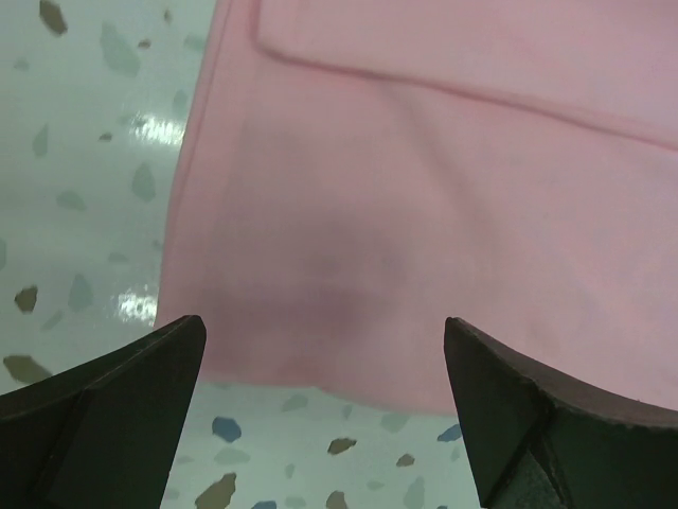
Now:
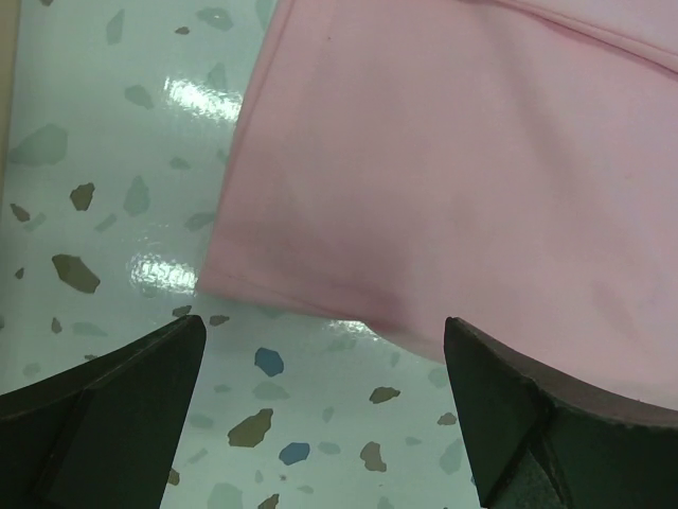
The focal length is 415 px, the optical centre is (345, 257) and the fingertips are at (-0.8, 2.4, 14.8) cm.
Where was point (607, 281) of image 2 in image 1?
[539, 313]
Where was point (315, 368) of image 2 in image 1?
[272, 429]
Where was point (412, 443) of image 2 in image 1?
[375, 487]
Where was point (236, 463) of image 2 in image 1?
out of view
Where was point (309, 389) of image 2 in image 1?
[269, 450]
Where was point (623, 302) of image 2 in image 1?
[556, 331]
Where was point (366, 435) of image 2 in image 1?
[329, 485]
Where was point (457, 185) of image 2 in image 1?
[385, 242]
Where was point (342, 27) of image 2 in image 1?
[259, 102]
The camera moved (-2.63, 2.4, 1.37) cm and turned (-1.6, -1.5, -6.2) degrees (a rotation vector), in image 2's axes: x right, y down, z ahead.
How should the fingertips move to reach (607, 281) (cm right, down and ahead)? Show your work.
In image 1: (539, 313)
Lens distortion: small
Corrected for the turn = (539, 313) rotated by (1.6, 1.5, 6.2) degrees = (545, 323)
Parallax in x = 545 - 607 = -62 px
Pixels from centre = 545 - 345 = 200 px
Depth = (focal length · move right - pixels from centre · move ahead) / parallax = (415 · (-2.63) - 200 · 1.37) / (-62) = (-1091.45 - 274) / (-62) = -1365.45 / (-62) = 22.0 cm
Right of the camera ≈ 14.1 cm
Down from the camera ≈ 1.3 cm
Offset = (right, down, depth) - fingertips = (14.1, 1.3, 22.0) - (-0.8, 2.4, 14.8) = (14.9, -1.1, 7.2) cm
Is that point where the fingertips would close? no
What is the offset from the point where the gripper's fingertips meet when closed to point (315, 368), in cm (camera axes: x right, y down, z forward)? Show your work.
In image 1: (272, 429)
Lens distortion: small
Corrected for the turn = (272, 429) rotated by (1.6, 1.5, 6.2) degrees = (267, 407)
Parallax in x = 267 - 315 = -48 px
Pixels from centre = 267 - 345 = -78 px
Depth = (focal length · move right - pixels from centre · move ahead) / parallax = (415 · (-2.63) - (-78) · 1.37) / (-48) = (-1091.45 - (-106.86)) / (-48) = -984.59 / (-48) = 20.5 cm
Right of the camera = (x - centre x) · depth / focal length = (315 - 345) · 20.5 / 415 = -1.5 cm
Down from the camera = (y - centre y) · depth / focal length = (368 - 257) · 20.5 / 415 = 5.5 cm
Offset = (right, down, depth) - fingertips = (-1.5, 5.5, 20.5) - (-0.8, 2.4, 14.8) = (-0.7, 3.1, 5.7) cm
Is that point where the fingertips would close? no
